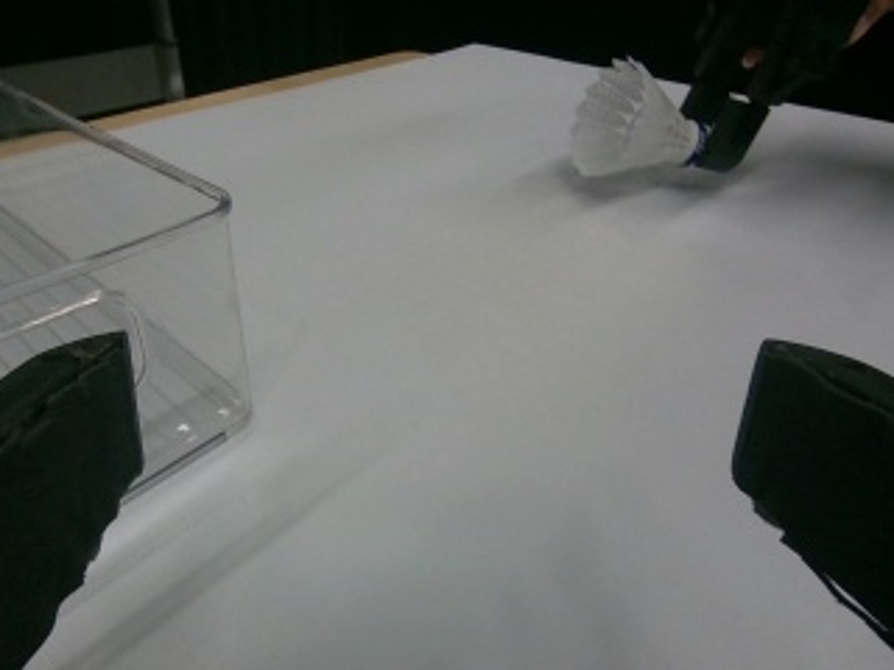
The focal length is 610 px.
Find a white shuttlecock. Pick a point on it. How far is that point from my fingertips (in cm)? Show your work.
Where the fingertips would meet: pixel (431, 375), depth: about 11.4 cm
White shuttlecock: pixel (632, 132), depth: about 34.1 cm
Ahead = object depth - fingertip depth = 34.1 - 11.4 = 22.7 cm
Right of the fingertips: about 13.3 cm
Down from the fingertips: about -12.2 cm
Distance = sqrt(ahead^2 + right^2 + down^2) = sqrt(22.7^2 + 13.3^2 + (-12.2)^2) = 29.0 cm
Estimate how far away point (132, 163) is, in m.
0.188
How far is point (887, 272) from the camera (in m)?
0.300
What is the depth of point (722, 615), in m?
0.155
